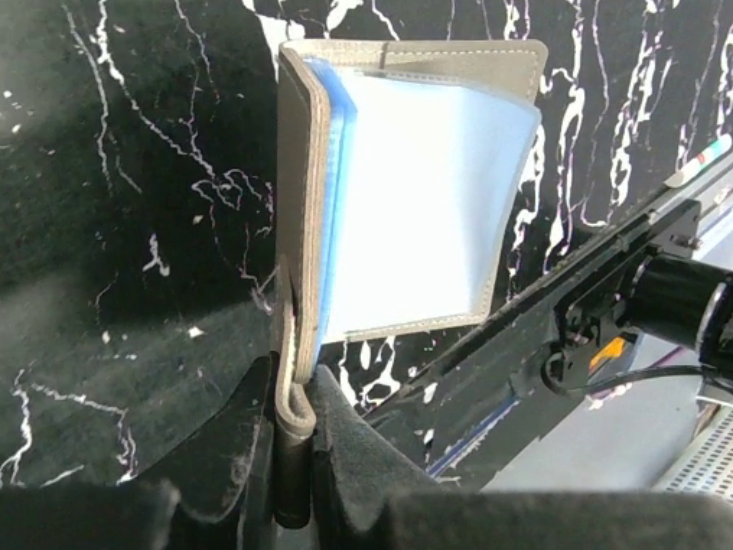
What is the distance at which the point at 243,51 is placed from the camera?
0.675 feet

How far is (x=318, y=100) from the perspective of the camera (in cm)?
11.6

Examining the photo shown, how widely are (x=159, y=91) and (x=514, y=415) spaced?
1.098 ft

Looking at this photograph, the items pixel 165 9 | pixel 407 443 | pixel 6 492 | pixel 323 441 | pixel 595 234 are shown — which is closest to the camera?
pixel 6 492

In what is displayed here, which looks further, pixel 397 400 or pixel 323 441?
pixel 397 400

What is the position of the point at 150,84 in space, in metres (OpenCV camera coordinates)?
(-0.066, -0.058, 0.186)

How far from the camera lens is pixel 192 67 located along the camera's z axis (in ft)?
0.639

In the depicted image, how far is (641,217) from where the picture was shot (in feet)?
1.576

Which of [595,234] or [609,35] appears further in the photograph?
[595,234]

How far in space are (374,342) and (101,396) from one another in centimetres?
13.6

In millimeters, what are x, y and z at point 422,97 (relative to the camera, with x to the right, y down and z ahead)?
(15, -48, 174)

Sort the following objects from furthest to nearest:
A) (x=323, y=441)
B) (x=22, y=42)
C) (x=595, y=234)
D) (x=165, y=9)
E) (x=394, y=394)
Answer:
(x=595, y=234) → (x=394, y=394) → (x=165, y=9) → (x=22, y=42) → (x=323, y=441)

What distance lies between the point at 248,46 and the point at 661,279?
1.218 ft

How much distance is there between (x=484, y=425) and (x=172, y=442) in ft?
0.777

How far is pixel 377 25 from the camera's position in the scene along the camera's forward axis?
244 millimetres

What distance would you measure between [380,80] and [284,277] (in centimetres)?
6.5

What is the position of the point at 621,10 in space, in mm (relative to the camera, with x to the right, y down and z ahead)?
(143, -149, 370)

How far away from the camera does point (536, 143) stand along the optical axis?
13.81 inches

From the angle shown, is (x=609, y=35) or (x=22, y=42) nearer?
(x=22, y=42)

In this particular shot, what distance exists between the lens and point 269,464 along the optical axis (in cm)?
8.7

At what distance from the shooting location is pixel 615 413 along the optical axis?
589 millimetres

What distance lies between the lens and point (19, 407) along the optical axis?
0.186 meters

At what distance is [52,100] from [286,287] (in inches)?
3.69
